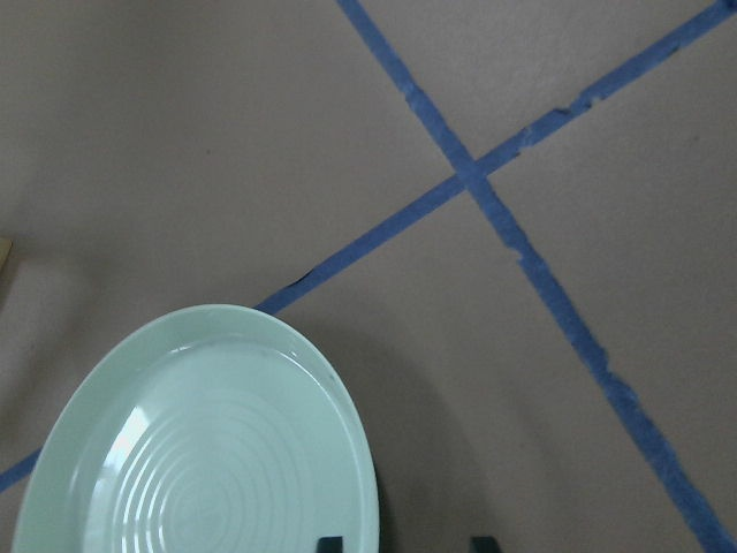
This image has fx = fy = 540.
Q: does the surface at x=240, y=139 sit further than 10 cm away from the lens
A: yes
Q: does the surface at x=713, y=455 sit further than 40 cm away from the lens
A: no
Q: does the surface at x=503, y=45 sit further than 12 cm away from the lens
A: yes
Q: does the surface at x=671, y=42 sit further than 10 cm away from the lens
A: yes
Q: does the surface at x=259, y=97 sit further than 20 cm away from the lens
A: yes
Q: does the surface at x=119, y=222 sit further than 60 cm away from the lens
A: no
